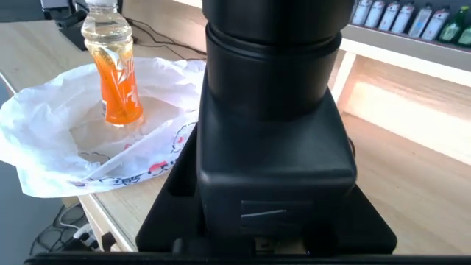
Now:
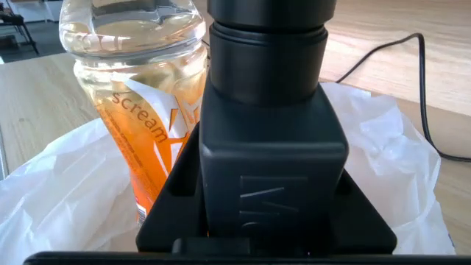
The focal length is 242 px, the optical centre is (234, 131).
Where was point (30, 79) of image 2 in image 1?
[11, 41]
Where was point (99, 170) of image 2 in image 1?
[83, 89]
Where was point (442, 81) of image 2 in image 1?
hidden
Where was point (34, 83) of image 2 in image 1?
[16, 44]
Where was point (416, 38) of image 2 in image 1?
hidden
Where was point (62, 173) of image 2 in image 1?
[67, 86]
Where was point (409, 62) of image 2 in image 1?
hidden
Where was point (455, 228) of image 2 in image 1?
hidden
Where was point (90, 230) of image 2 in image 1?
[77, 115]
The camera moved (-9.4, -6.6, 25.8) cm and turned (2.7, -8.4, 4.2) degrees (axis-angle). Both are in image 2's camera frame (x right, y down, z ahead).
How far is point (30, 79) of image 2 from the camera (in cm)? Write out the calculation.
Same point in image 1: (11, 41)
Lens distortion: small
Corrected for the turn = (11, 41) rotated by (-2.7, 8.4, -4.2) degrees = (67, 76)
Shift in x = 67 - 30 = 37 px
Pixels from centre = 67 - 234 = -167 px
Depth = (focal length · move right - pixels from centre · move ahead) / shift = (242 · (-9.4) - (-167) · 25.8) / 37 = (-2274.8 - (-4308.6)) / 37 = 2033.8 / 37 = 55.0 cm
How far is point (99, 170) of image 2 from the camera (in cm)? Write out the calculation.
Same point in image 1: (83, 89)
Lens distortion: small
Corrected for the turn = (83, 89) rotated by (-2.7, 8.4, -4.2) degrees = (127, 112)
Shift in y = 112 - 170 = -58 px
Pixels from centre = 112 - 131 = -19 px
Depth = (focal length · move down - pixels from centre · move ahead) / shift = (242 · (-6.6) - (-19) · 25.8) / (-58) = (-1597.2 - (-490.2)) / (-58) = -1107 / (-58) = 19.1 cm
